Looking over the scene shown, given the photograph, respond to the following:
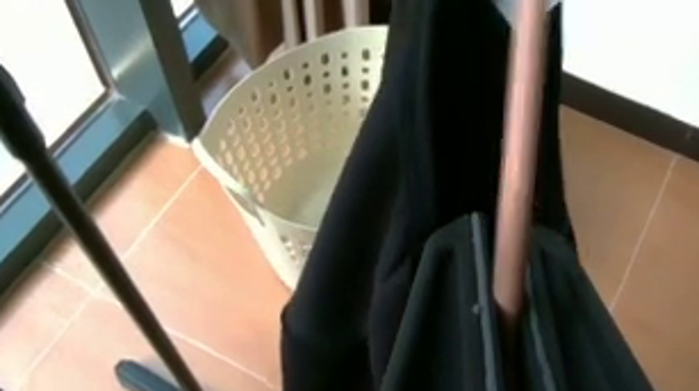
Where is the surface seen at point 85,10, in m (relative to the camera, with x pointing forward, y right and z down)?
(1.365, -0.445, -0.313)

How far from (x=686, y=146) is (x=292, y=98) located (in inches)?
31.09

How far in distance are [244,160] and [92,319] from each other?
398 mm

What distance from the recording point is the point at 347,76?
1.327 m

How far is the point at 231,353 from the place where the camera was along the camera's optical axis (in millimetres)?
1301

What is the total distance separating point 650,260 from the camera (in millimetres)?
1336

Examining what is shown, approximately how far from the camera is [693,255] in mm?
1333

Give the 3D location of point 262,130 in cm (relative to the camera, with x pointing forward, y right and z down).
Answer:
(132.5, -14.5, -10.9)

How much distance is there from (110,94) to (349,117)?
50.4 centimetres

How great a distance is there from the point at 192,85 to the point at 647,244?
928 millimetres

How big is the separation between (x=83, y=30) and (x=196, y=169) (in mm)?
319

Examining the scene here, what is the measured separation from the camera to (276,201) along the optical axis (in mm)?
1414

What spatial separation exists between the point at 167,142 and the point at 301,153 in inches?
13.07

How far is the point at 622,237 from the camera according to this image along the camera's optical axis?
4.498 ft

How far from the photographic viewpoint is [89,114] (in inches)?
60.82

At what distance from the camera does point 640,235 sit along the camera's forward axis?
4.496 ft

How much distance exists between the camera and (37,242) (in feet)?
4.700

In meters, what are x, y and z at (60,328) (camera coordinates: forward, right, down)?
(1.352, -0.506, 0.239)
